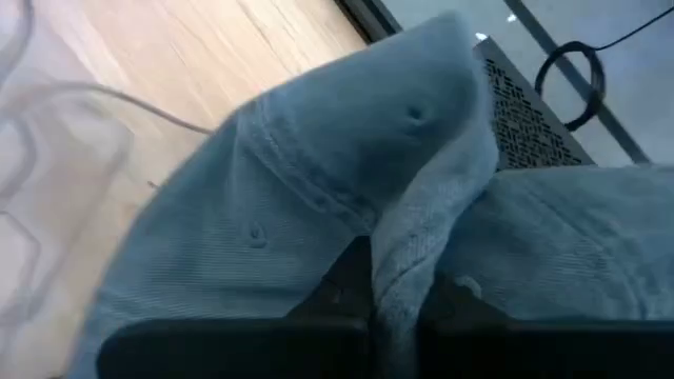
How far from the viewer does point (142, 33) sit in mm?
240

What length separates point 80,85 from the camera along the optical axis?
8.93 inches

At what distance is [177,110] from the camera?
232mm

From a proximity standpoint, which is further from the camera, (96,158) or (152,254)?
(96,158)

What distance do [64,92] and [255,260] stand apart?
197 millimetres

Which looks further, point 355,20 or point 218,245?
point 355,20

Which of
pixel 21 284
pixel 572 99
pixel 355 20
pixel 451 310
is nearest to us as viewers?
pixel 451 310

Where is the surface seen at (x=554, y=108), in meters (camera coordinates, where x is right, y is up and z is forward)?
(0.818, 0.317, 1.274)

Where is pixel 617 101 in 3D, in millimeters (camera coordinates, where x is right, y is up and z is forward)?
(1141, 373, 1372)

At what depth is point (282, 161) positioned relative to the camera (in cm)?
12.8

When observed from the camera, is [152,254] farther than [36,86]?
No

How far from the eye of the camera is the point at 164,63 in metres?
0.238

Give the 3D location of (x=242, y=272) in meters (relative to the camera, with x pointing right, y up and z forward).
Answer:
(-0.038, -0.032, 0.136)

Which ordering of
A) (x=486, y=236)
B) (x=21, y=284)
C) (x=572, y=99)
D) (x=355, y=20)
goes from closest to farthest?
(x=486, y=236), (x=21, y=284), (x=355, y=20), (x=572, y=99)

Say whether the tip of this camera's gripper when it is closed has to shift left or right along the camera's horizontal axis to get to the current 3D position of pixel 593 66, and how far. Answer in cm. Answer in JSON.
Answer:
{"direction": "right", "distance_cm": 78.9}

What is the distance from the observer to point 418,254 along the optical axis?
3.24 inches

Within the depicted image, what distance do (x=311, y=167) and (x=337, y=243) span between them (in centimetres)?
3.2

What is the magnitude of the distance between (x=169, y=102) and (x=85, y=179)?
0.072m

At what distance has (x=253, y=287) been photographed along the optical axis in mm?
135

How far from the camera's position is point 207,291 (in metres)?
0.136

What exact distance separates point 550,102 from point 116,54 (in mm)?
1440

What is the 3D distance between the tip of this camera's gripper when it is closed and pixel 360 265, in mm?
28

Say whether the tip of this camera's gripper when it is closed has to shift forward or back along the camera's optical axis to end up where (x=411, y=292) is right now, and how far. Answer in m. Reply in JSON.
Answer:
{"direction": "back", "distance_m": 0.040}

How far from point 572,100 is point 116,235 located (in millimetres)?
1557

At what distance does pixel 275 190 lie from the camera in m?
0.133

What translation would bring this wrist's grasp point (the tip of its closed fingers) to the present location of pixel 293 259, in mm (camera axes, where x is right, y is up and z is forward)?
(-28, -8, 26)
